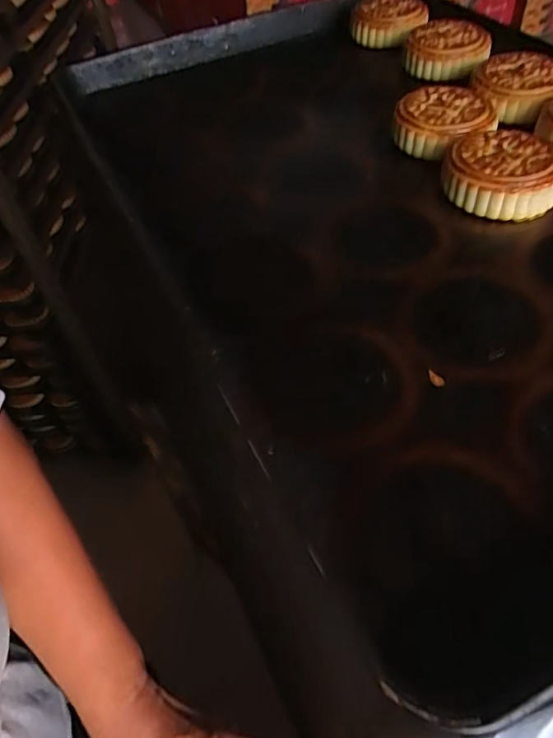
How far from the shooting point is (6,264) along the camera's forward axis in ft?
2.904

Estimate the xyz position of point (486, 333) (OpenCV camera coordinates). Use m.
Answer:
(0.117, -0.020, 0.300)

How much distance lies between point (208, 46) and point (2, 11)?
68.3 centimetres

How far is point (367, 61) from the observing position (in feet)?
1.815

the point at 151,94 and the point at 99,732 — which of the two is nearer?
the point at 99,732

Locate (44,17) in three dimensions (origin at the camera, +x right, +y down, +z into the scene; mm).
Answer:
(-504, -763, 1172)

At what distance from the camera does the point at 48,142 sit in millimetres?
1100

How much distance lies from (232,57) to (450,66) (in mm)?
223

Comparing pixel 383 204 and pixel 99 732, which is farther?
pixel 383 204

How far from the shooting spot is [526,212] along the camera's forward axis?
35.9cm

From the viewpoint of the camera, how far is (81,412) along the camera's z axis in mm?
1182

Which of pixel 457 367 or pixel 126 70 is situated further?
pixel 126 70

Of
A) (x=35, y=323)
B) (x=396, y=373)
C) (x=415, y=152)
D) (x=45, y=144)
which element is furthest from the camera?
(x=45, y=144)

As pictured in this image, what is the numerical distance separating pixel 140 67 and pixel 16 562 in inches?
18.87

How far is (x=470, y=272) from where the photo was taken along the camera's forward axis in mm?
335

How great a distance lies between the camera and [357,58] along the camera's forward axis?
0.559 metres

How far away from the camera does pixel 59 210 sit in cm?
109.4

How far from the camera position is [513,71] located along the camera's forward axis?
1.460ft

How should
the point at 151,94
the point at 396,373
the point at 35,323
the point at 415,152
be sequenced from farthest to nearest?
1. the point at 35,323
2. the point at 151,94
3. the point at 415,152
4. the point at 396,373

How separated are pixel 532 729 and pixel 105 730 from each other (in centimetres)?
32.7

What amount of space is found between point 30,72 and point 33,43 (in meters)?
0.073

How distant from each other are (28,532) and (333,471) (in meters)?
0.200

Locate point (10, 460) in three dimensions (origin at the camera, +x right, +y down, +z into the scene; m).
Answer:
(-0.163, 0.056, 0.330)
